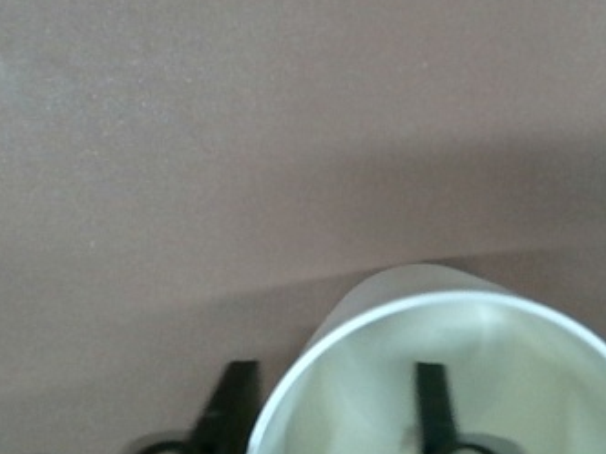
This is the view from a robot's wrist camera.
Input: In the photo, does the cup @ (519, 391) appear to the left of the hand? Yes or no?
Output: No.
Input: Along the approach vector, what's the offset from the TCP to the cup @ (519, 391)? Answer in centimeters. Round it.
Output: Roughly 2 cm.
